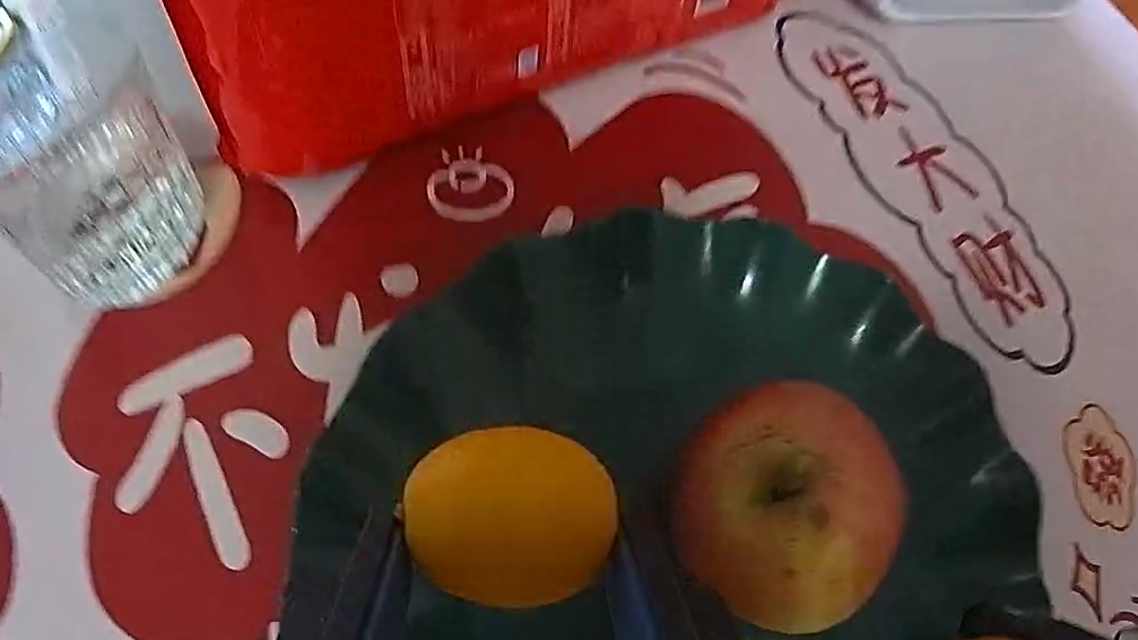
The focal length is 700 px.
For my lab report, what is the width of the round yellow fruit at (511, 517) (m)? Just about 0.034 m.
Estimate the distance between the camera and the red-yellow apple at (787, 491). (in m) The camera is 0.151 m from the red-yellow apple at (787, 491).
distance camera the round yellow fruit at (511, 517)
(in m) Looks like 0.105 m.
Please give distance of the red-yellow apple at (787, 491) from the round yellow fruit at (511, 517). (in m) They're about 0.080 m apart.
